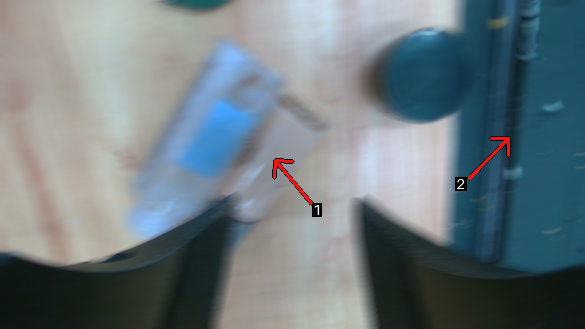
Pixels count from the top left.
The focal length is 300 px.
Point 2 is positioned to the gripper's right.
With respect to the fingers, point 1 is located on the left.
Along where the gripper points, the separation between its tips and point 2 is 0.05 meters.
